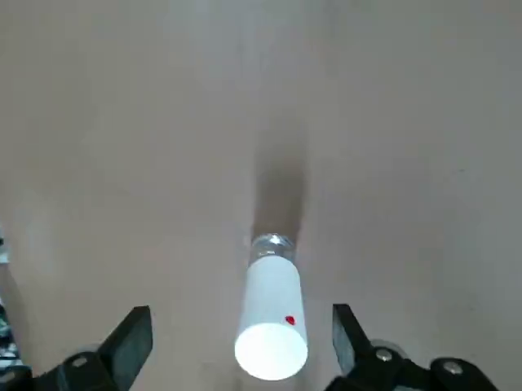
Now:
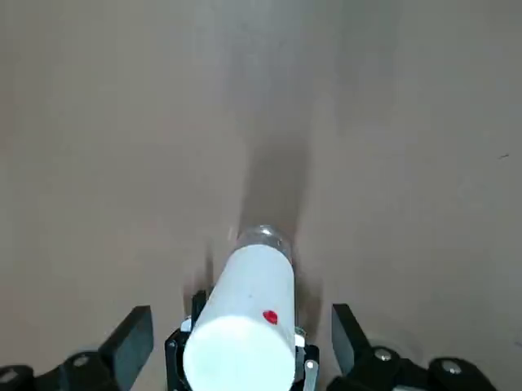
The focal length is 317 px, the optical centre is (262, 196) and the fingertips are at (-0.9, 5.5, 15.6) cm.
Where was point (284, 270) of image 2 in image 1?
[293, 275]
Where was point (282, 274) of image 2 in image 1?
[293, 281]
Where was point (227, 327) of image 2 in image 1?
[261, 332]
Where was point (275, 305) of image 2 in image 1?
[292, 309]
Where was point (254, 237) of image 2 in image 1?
[266, 247]
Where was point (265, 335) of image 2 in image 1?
[288, 335]
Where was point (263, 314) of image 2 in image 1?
[285, 319]
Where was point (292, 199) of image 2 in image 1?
[294, 210]
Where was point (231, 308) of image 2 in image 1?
[261, 316]
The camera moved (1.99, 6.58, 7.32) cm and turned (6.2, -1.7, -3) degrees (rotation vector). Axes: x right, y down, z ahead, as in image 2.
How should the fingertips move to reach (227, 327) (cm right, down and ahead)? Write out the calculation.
In image 1: (261, 332)
Lens distortion: small
Without the rotation = (261, 332) rotated by (-6.2, 1.7, 3) degrees = (262, 375)
Shift in y = 375 - 327 = 48 px
Pixels from centre = 375 - 196 = 179 px
Depth = (focal length × move down - pixels from centre × move ahead) / shift = (317 × 6.58 - 179 × 7.32) / 48 = (2085.86 - 1310.28) / 48 = 775.58 / 48 = 16.2 cm
Right of the camera = (x - centre x) × depth / focal length = (227 - 262) × 16.2 / 317 = -1.8 cm
Down from the camera = (y - centre y) × depth / focal length = (327 - 196) × 16.2 / 317 = 6.7 cm
Offset = (right, down, depth) - fingertips = (-1.8, 6.7, 16.2) - (-0.9, 5.5, 15.6) = (-0.9, 1.2, 0.6) cm
Between the fingers? maybe
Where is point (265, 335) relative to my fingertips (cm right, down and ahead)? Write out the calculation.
In image 1: (288, 335)
Lens distortion: small
Without the rotation = (288, 335) rotated by (-6.2, 1.7, 3) degrees = (291, 380)
Shift in y = 380 - 335 = 45 px
Pixels from centre = 380 - 196 = 184 px
Depth = (focal length × move down - pixels from centre × move ahead) / shift = (317 × 6.58 - 184 × 7.32) / 45 = (2085.86 - 1346.88) / 45 = 738.98 / 45 = 16.4 cm
Right of the camera = (x - centre x) × depth / focal length = (265 - 262) × 16.4 / 317 = 0.2 cm
Down from the camera = (y - centre y) × depth / focal length = (335 - 196) × 16.4 / 317 = 7.2 cm
Offset = (right, down, depth) - fingertips = (0.2, 7.2, 16.4) - (-0.9, 5.5, 15.6) = (1.1, 1.7, 0.8) cm
Between the fingers? no
